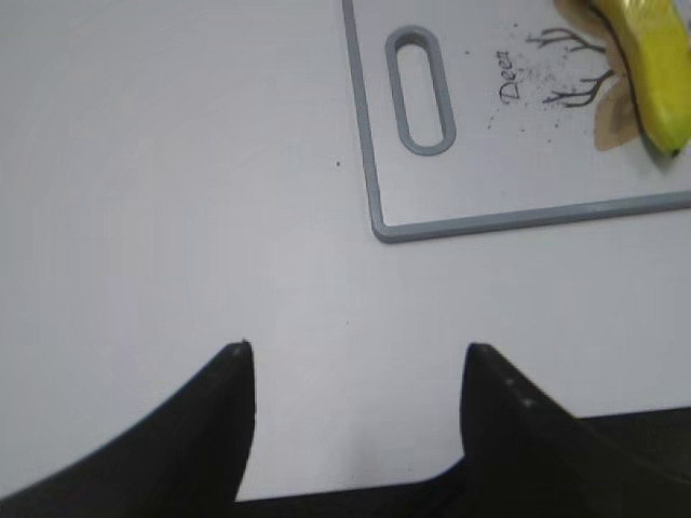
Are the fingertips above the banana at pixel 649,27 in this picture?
no
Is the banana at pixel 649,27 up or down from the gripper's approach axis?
up
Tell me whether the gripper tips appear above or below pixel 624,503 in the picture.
above
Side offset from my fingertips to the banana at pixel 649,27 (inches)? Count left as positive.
-7.9
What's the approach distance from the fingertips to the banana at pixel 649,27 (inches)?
11.5
